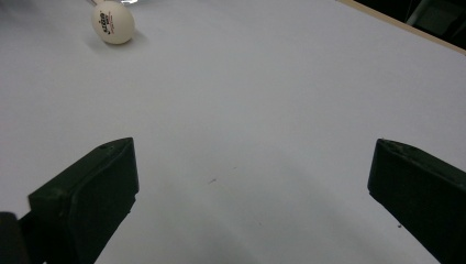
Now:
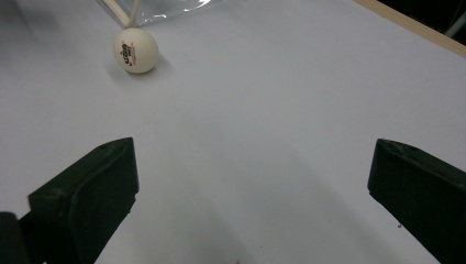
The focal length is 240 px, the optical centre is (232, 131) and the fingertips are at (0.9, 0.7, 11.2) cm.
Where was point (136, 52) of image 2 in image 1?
[113, 20]
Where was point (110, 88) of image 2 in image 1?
[90, 59]
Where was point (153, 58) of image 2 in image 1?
[129, 29]
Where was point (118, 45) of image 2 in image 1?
[96, 14]
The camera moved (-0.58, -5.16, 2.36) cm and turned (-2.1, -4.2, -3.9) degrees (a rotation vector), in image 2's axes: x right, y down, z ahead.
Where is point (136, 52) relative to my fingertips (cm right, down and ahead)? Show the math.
In image 1: (113, 20)
Lens distortion: small
Corrected for the turn = (113, 20) rotated by (2.1, 4.2, 3.9) degrees = (140, 6)
Disparity in y = 6 - 52 = -46 px
Pixels from centre = 6 - 131 = -125 px
Depth = (focal length × move down - pixels from centre × move ahead) / disparity = (240 × (-5.16) - (-125) × 2.36) / (-46) = (-1238.4 - (-295)) / (-46) = -943.4 / (-46) = 20.5 cm
Right of the camera ≈ -8.3 cm
Down from the camera ≈ -6.9 cm
From the fingertips = (right, down, depth) - fingertips = (-8.3, -6.9, 20.5) - (0.9, 0.7, 11.2) = (-9.2, -7.6, 9.3) cm
Is that point where the fingertips would close? no
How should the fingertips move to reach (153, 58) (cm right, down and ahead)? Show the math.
In image 1: (129, 29)
Lens distortion: small
Corrected for the turn = (129, 29) rotated by (2.1, 4.2, 3.9) degrees = (155, 15)
Disparity in y = 15 - 58 = -43 px
Pixels from centre = 15 - 131 = -116 px
Depth = (focal length × move down - pixels from centre × move ahead) / disparity = (240 × (-5.16) - (-116) × 2.36) / (-43) = (-1238.4 - (-273.76)) / (-43) = -964.64 / (-43) = 22.4 cm
Right of the camera = (x - centre x) × depth / focal length = (153 - 232) × 22.4 / 240 = -7.4 cm
Down from the camera = (y - centre y) × depth / focal length = (58 - 131) × 22.4 / 240 = -6.8 cm
From the fingertips = (right, down, depth) - fingertips = (-7.4, -6.8, 22.4) - (0.9, 0.7, 11.2) = (-8.3, -7.5, 11.2) cm
Is that point where the fingertips would close? no
